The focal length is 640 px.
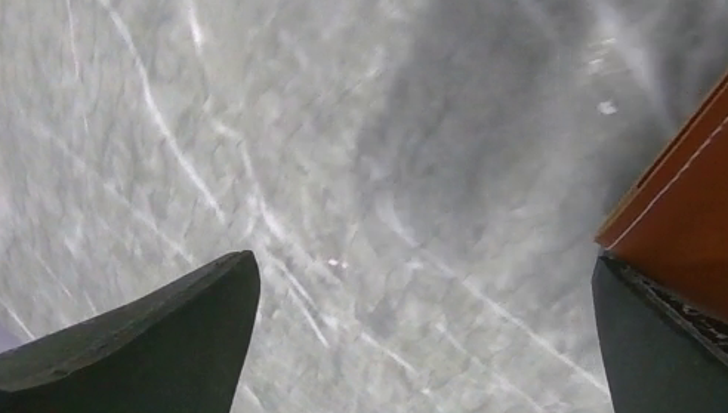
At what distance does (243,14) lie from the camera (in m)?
0.169

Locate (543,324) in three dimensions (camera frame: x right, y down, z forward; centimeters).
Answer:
(4.8, 3.1, 16.5)

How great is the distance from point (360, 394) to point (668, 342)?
15.0 centimetres

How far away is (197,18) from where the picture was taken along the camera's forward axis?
0.180 meters

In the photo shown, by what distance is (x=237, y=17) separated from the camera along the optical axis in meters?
0.171

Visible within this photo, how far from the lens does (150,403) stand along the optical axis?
4.02 inches

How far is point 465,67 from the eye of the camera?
0.140 m

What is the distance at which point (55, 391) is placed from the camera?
0.080 m

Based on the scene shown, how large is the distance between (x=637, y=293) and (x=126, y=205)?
19.6cm

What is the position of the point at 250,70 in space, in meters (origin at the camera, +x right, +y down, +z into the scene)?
(-0.030, -0.037, 0.178)

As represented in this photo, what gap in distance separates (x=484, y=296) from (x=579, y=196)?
4.5 cm

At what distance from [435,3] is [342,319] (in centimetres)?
11.3

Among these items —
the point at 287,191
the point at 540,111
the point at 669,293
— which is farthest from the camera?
the point at 287,191

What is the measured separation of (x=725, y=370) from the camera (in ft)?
0.251

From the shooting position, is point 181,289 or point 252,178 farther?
point 252,178

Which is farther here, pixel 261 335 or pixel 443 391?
pixel 261 335

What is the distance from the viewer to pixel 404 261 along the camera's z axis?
18.2cm

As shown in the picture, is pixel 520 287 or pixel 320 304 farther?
pixel 320 304

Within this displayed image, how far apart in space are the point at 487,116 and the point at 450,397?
100 mm

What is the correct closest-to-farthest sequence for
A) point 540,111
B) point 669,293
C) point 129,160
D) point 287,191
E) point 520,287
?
point 669,293
point 540,111
point 520,287
point 287,191
point 129,160

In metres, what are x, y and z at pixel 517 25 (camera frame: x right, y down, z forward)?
(0.032, -0.037, 0.128)

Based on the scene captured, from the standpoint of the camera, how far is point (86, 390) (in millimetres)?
86

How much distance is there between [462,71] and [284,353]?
0.464 ft
